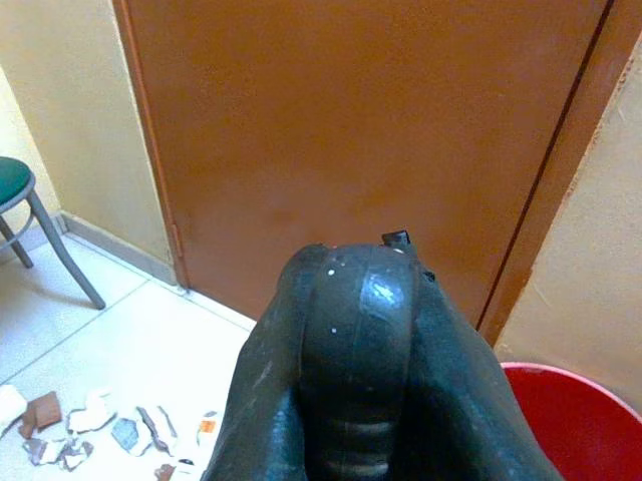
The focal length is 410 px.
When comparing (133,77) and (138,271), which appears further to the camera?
(138,271)

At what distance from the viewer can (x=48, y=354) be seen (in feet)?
3.20

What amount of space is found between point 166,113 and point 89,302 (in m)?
0.59

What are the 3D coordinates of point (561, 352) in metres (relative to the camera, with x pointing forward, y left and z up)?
(0.643, -0.382, -0.190)

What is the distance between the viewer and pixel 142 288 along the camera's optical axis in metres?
1.17

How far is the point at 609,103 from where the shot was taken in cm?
45.9

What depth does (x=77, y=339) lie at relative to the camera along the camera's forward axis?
1012 millimetres

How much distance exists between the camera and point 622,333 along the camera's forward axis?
1.887 feet

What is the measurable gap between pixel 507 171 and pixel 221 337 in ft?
2.56

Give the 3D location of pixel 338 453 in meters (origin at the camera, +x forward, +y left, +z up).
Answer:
(0.061, -0.003, -0.033)

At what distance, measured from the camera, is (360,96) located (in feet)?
2.03

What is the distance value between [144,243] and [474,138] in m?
0.95

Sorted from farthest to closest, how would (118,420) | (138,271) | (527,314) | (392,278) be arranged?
1. (138,271)
2. (118,420)
3. (527,314)
4. (392,278)

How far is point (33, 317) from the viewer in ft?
3.51

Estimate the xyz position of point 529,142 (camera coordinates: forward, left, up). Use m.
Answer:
(0.524, -0.269, 0.116)

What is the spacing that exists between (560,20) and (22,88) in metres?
1.25

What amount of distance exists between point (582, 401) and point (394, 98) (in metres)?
0.55

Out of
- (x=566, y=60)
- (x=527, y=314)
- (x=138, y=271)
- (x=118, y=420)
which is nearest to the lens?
(x=566, y=60)

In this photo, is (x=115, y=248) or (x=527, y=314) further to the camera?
(x=115, y=248)

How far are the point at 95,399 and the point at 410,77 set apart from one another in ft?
2.97

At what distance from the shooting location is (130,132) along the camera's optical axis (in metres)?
0.96

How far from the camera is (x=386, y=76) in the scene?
581mm

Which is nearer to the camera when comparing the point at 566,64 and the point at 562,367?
the point at 566,64
